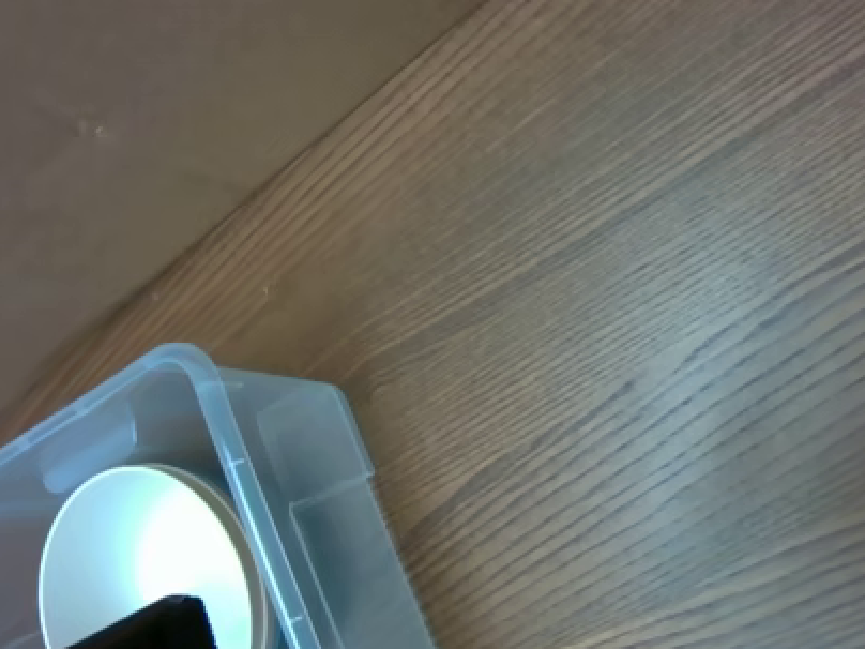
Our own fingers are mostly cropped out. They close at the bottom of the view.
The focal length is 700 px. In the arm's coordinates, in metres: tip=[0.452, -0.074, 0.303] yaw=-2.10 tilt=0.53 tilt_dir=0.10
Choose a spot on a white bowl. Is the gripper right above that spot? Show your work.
White bowl: pixel (144, 545)
Where the gripper would land: (714, 443)
Error right in the picture: about -0.348 m
Error up in the picture: about -0.075 m
Picture right, in the arm's axes = (cos(yaw), sin(yaw)) = (cos(-2.10), sin(-2.10)) = (-0.505, -0.863)
Picture up, in the arm's axes = (-sin(yaw), cos(yaw)) = (0.863, -0.505)
Move = error right * picture right + error up * picture up = -0.348 * (-0.505, -0.863) + (-0.075) * (0.863, -0.505) = (0.111, 0.338) m
Target = tip + move = (0.452, -0.074) + (0.111, 0.338) = (0.563, 0.264) m
Length of the move = sqrt(0.111^2 + 0.338^2) = 0.356 m
Lined up (within 0.02 m)? 0.356 >= 0.02, so no
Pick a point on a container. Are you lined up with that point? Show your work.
Container: pixel (253, 429)
Where the gripper would land: (714, 443)
Error right in the picture: about -0.223 m
Error up in the picture: about 0.007 m
Picture right, in the arm's axes = (cos(yaw), sin(yaw)) = (cos(-2.10), sin(-2.10)) = (-0.505, -0.863)
Picture up, in the arm's axes = (-sin(yaw), cos(yaw)) = (0.863, -0.505)
Move = error right * picture right + error up * picture up = -0.223 * (-0.505, -0.863) + 0.007 * (0.863, -0.505) = (0.119, 0.189) m
Target = tip + move = (0.452, -0.074) + (0.119, 0.189) = (0.571, 0.115) m
Length of the move = sqrt(0.119^2 + 0.189^2) = 0.223 m
Lined up (within 0.02 m)? 0.223 >= 0.02, so no
